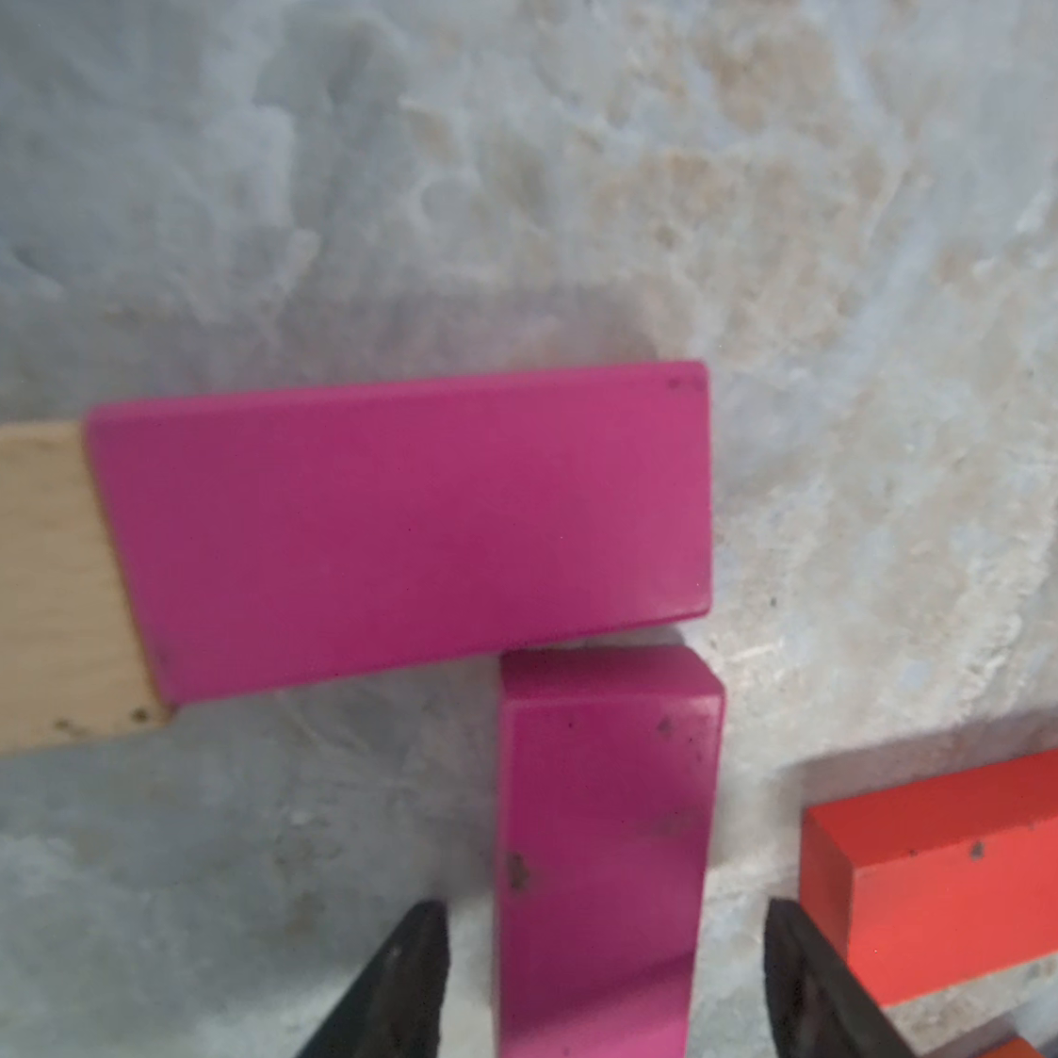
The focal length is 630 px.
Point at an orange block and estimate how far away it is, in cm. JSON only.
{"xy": [963, 871], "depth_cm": 10.1}
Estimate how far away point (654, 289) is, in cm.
8.1
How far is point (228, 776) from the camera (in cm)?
8.4
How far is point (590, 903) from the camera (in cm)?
8.6
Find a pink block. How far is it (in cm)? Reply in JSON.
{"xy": [611, 718], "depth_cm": 7.9}
